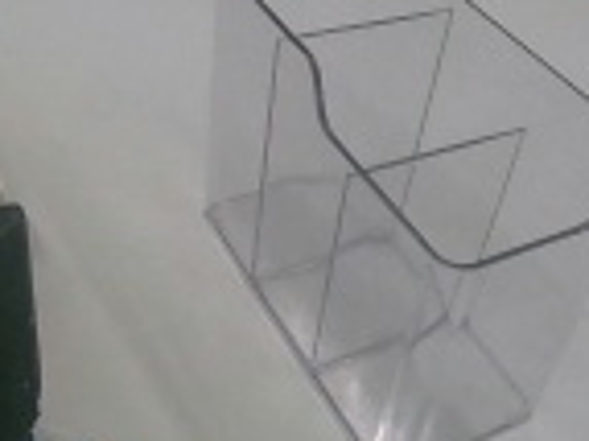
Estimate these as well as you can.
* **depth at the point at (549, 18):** 47.0 cm
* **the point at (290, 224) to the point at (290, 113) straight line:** 3.5 cm
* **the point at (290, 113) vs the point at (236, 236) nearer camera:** the point at (290, 113)
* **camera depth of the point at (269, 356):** 28.1 cm
